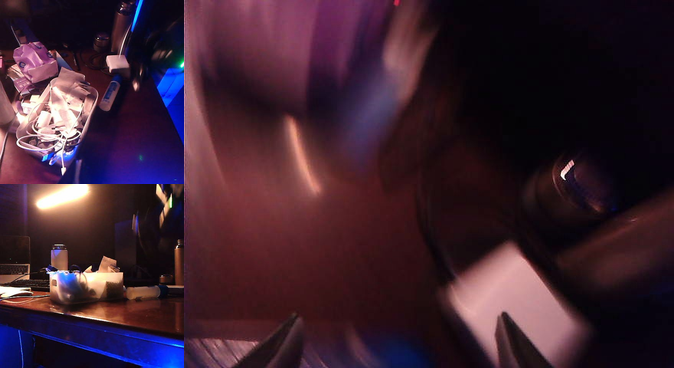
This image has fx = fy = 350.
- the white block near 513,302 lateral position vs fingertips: right by 67 millimeters
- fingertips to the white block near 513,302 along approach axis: 115 millimeters
